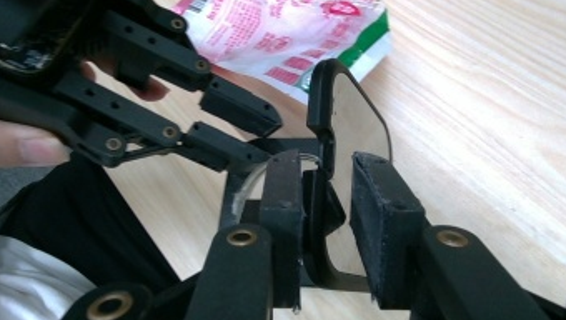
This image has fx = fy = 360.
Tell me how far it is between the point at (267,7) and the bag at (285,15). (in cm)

Approx. 1.9 cm.

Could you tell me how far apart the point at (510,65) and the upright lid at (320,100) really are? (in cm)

Approx. 21.5 cm.

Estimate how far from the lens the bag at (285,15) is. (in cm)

Approx. 26.6 cm.

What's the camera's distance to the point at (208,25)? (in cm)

Approx. 30.6 cm.

